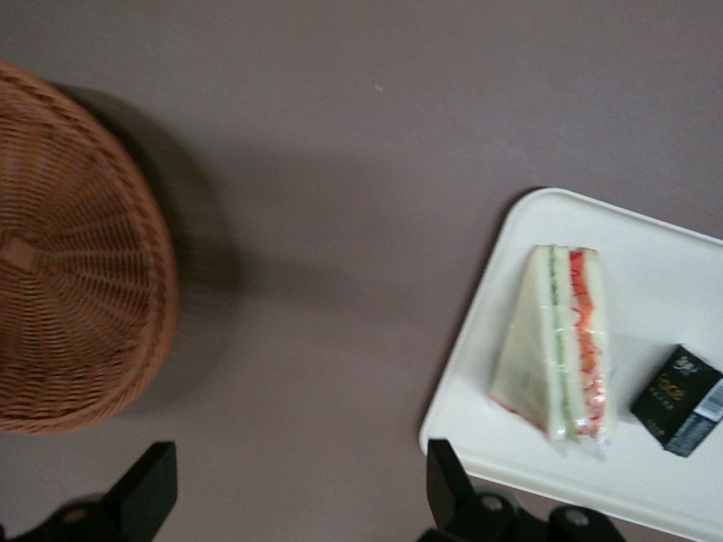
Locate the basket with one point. [68, 261]
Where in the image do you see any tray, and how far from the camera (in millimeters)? [667, 282], 355 millimeters
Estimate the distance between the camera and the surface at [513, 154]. 335 millimeters
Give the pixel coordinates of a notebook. This image doesn't seem to have a notebook in it.
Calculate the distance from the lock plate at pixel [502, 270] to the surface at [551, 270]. This photo doesn't show any lock plate.
